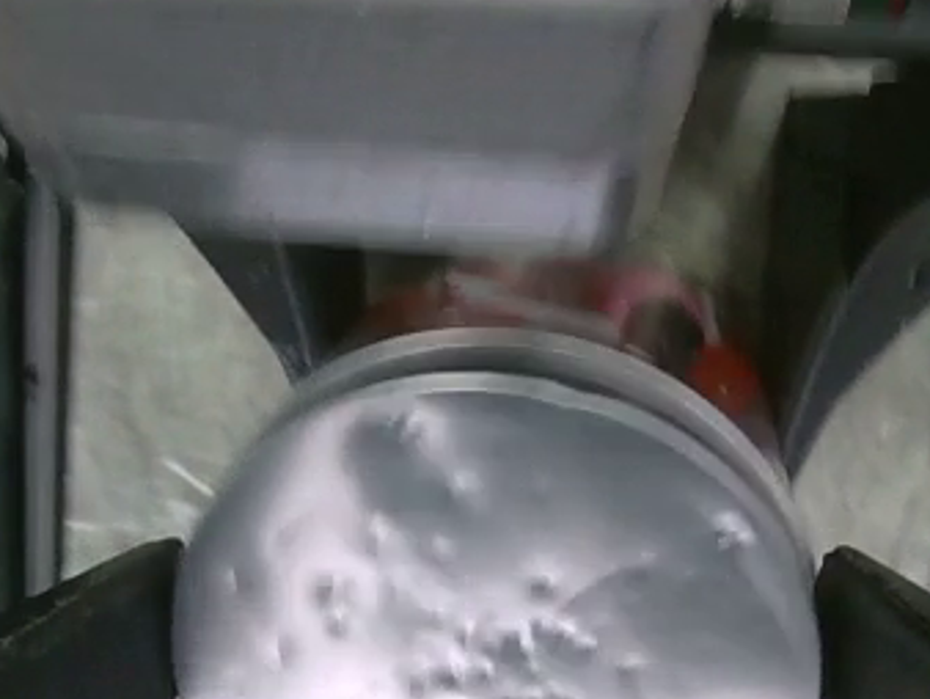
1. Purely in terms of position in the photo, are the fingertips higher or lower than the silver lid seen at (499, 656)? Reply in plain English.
The fingertips are higher in the photo.
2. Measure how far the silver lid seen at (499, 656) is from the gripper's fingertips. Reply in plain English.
The distance from the fingertips to the silver lid seen at (499, 656) is 0.018m.
